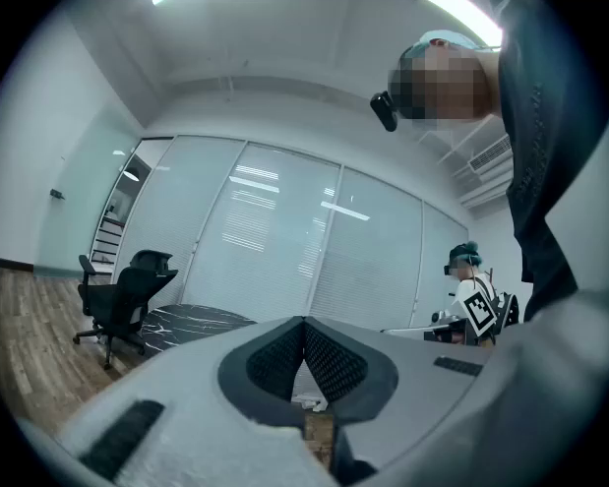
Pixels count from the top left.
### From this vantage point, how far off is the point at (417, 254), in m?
Somewhere near 1.407 m.

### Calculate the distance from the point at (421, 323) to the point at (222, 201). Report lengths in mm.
I'd say 2397 mm.

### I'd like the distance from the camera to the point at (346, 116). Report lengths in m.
Close to 1.721 m.

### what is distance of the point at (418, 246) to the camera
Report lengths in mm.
Close to 1429 mm.

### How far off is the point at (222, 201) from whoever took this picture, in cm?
Roughly 127.7 cm.

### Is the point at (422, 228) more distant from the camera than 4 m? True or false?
False

